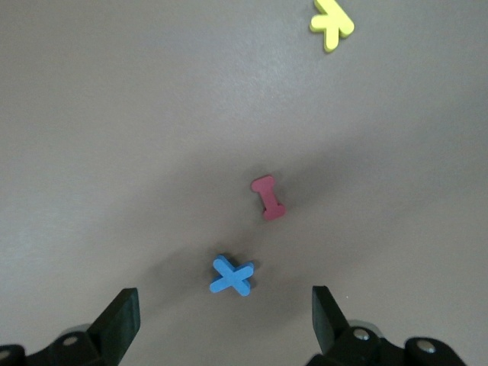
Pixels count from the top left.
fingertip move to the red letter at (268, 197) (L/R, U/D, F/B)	0.028 m right / 0.043 m up / 0.060 m forward
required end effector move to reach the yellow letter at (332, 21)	0.069 m right / 0.162 m up / 0.047 m forward
